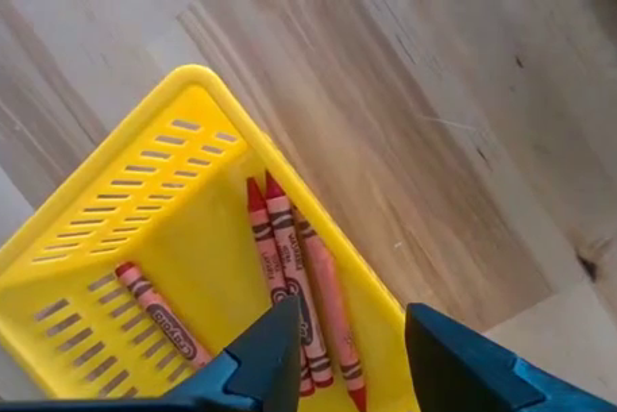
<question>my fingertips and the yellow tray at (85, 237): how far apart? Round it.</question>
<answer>Close to 0.11 m.</answer>
